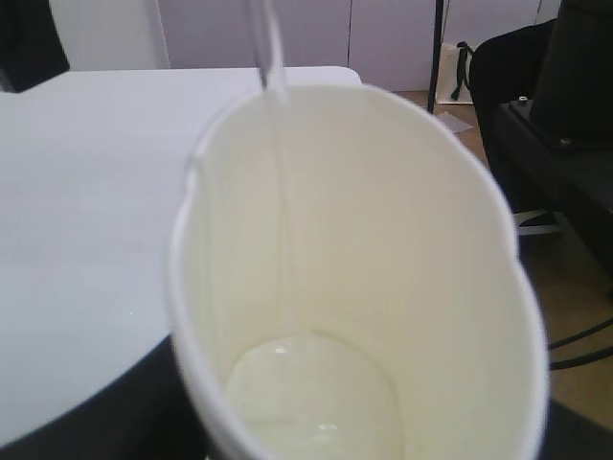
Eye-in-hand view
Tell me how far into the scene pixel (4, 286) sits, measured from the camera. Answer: Depth: 0.273 metres.
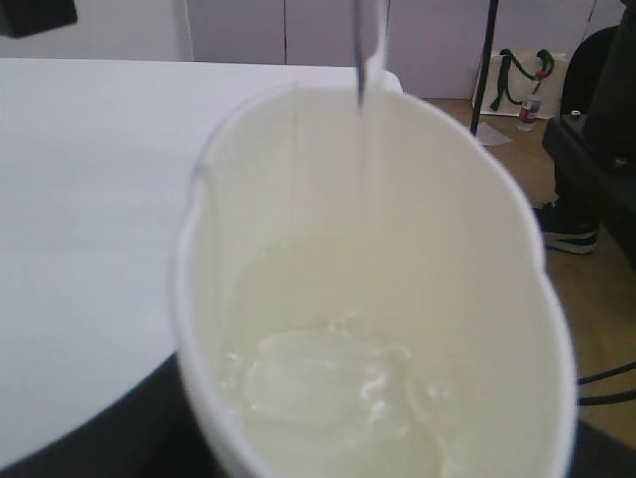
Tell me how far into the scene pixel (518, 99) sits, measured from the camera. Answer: Depth: 2.008 metres.
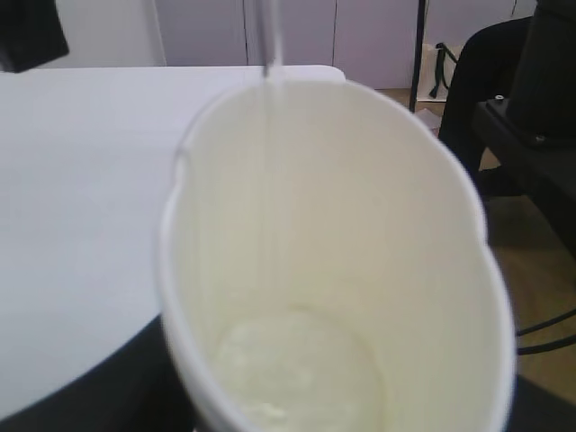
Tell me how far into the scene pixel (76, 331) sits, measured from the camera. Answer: Depth: 0.238 metres.
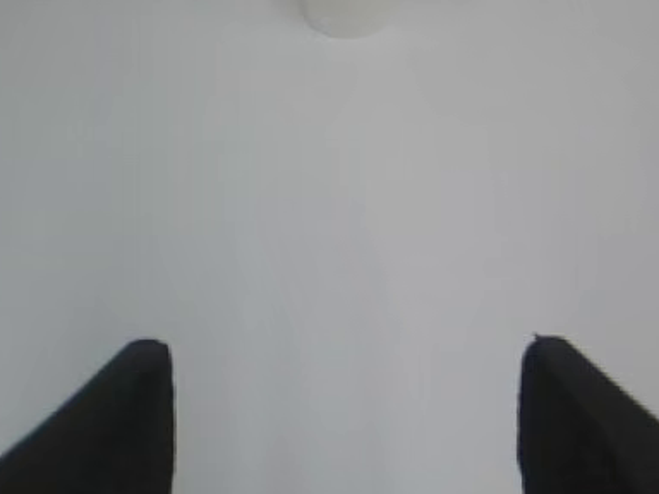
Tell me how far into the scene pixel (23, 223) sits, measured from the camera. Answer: Depth: 0.428 metres.
